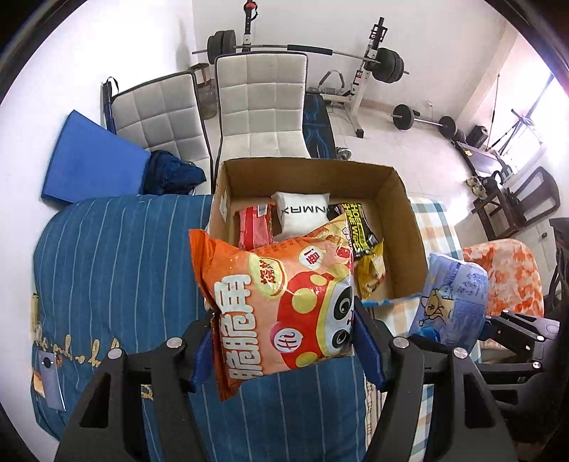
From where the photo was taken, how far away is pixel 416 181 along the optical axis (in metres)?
1.67

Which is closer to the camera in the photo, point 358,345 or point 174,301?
point 358,345

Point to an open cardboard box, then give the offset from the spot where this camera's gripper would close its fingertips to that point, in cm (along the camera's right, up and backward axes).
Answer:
[398, 231], offset (20.9, 5.1, -24.3)

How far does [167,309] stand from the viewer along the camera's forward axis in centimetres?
33.8

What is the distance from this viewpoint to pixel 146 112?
0.62 metres

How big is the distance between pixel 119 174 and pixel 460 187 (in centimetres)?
275.4

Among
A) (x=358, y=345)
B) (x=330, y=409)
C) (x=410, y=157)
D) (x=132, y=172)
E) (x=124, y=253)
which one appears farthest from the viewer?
(x=410, y=157)

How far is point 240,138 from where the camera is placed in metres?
0.96

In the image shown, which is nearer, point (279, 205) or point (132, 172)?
point (279, 205)

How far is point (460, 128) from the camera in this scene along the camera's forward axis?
6.651ft

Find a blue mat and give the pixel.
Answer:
(89, 160)

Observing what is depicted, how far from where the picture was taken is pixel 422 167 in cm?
177.6

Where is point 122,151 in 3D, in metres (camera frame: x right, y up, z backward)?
(-0.599, 0.325, -0.588)

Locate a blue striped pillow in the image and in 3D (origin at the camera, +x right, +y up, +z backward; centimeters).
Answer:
(116,269), at (-34.6, -6.0, -34.6)

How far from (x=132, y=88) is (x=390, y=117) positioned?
8.339 ft

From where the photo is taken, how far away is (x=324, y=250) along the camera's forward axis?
0.10 metres

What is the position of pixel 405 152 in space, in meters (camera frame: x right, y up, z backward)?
(1.176, 0.869, -1.824)

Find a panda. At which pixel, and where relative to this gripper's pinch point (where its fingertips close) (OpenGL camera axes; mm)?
(338, 320), offset (23, -1, 39)

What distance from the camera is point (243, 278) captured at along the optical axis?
0.09 meters

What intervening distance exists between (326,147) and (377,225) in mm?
1126

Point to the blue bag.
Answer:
(452, 298)

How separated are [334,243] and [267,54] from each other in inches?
37.18
